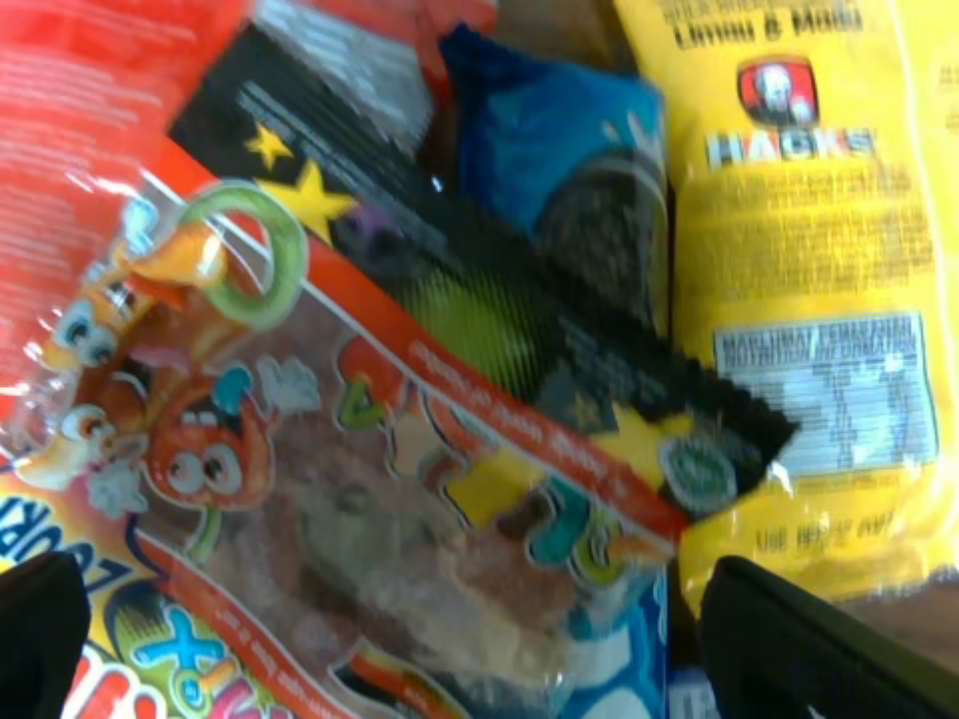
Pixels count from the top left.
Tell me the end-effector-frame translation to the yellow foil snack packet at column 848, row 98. right 100 mm / up 62 mm / forward 78 mm
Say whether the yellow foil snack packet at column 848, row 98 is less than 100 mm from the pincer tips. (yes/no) no
